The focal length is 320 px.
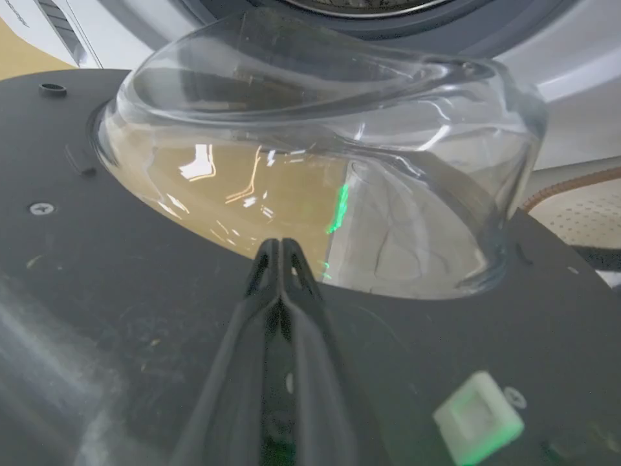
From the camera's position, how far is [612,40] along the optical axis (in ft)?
0.896

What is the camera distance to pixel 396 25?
37.0 cm

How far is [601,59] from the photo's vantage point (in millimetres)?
288

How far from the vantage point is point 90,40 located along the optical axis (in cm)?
34.3

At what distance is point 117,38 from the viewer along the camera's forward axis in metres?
0.335

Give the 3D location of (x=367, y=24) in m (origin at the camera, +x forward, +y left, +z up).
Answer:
(0.387, -0.069, 0.251)

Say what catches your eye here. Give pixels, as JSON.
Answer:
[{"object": "glass bowl", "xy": [315, 161]}]

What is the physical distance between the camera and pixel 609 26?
26.4 cm

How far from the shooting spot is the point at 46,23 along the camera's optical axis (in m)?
0.331

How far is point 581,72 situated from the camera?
303 mm
